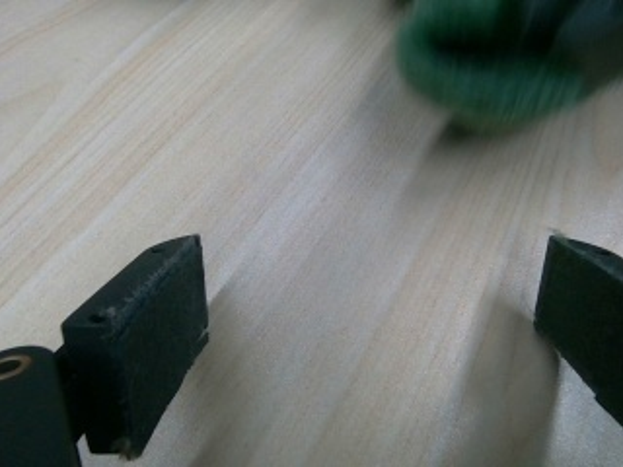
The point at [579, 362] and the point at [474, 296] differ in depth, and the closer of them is the point at [579, 362].
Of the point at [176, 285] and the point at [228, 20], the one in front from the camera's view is the point at [176, 285].
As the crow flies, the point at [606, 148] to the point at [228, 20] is 0.14 m.
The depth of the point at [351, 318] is 0.10 m.
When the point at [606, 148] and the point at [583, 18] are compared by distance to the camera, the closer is the point at [583, 18].
